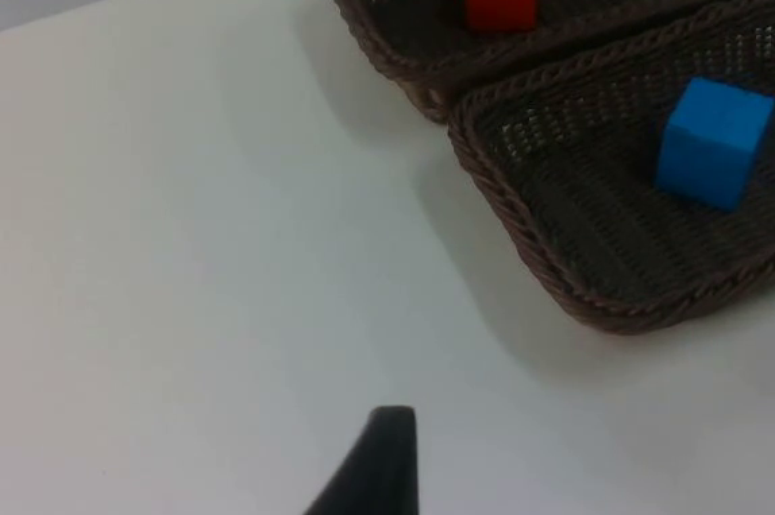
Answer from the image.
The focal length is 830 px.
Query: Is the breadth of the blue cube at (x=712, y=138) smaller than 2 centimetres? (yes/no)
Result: no
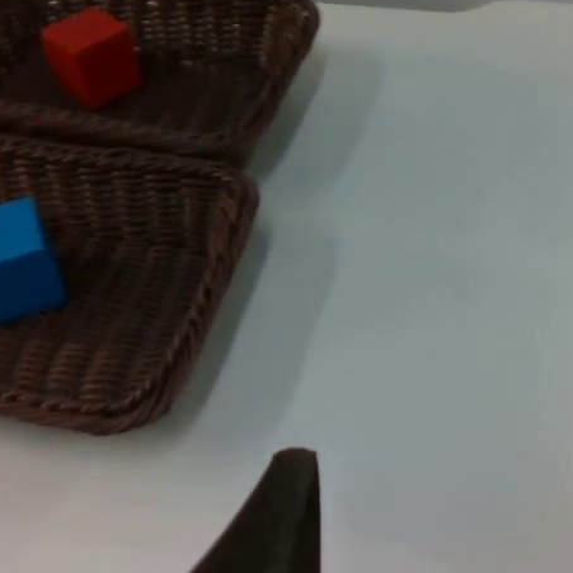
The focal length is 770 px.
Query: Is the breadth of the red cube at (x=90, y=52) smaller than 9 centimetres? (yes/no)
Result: yes
